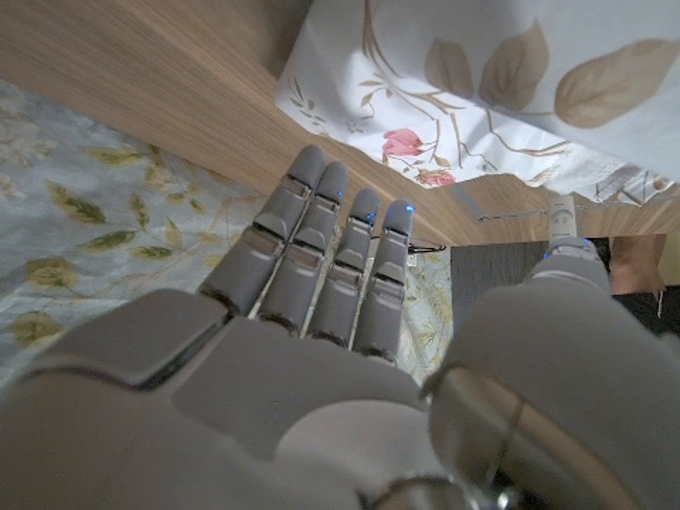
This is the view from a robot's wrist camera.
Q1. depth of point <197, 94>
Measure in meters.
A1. ~0.28 meters

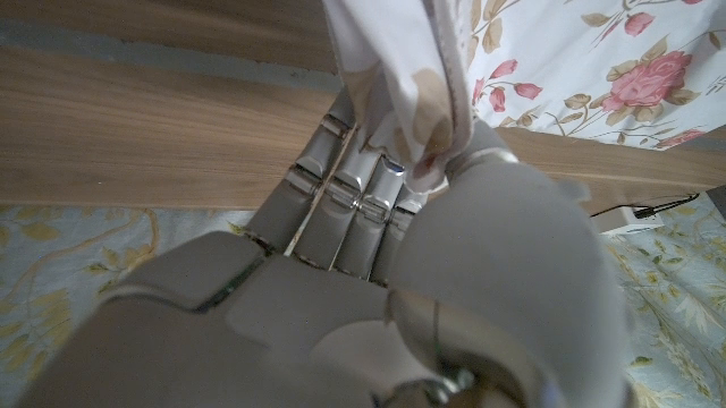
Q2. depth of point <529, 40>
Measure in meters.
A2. ~0.17 meters

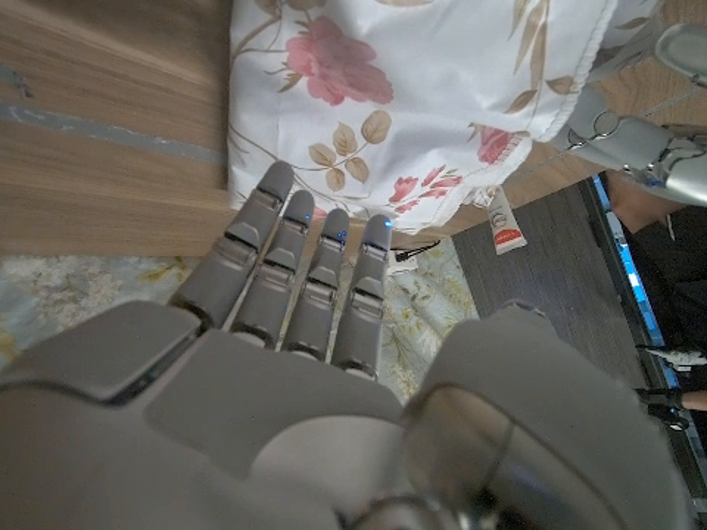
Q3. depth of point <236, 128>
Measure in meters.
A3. ~0.24 meters

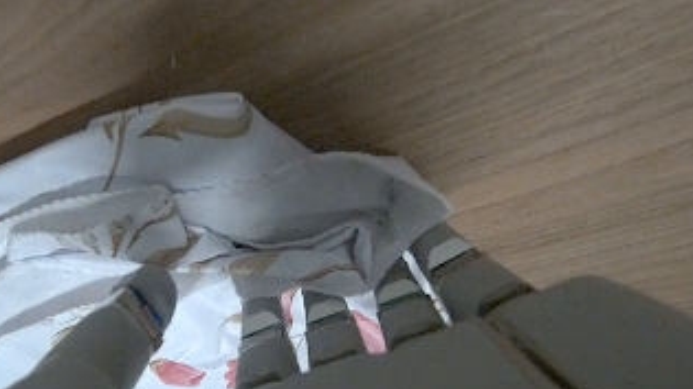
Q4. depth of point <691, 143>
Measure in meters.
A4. ~0.16 meters

